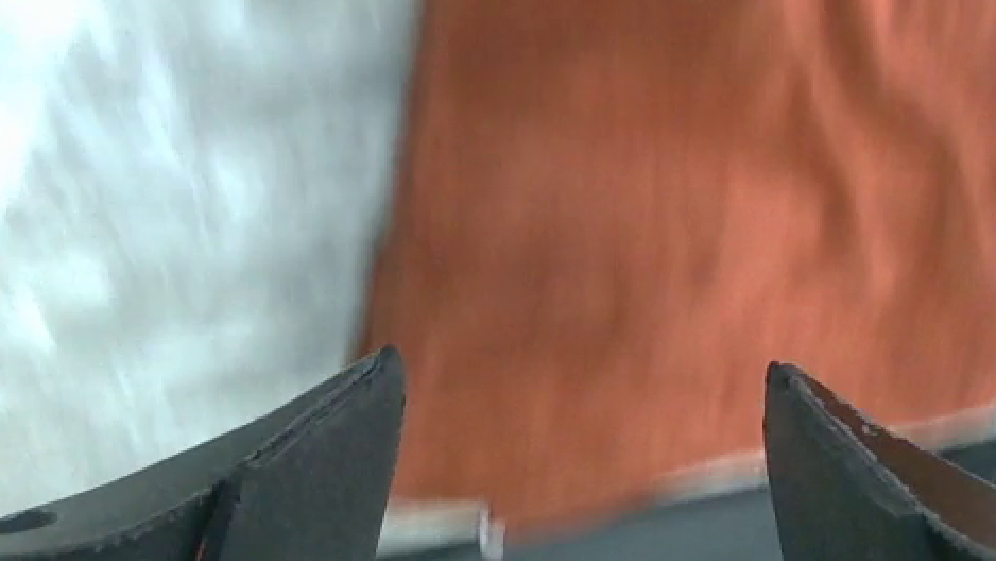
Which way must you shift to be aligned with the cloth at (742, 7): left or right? right
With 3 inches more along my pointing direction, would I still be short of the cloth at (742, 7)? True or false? True
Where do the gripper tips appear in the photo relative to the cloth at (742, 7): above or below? Below
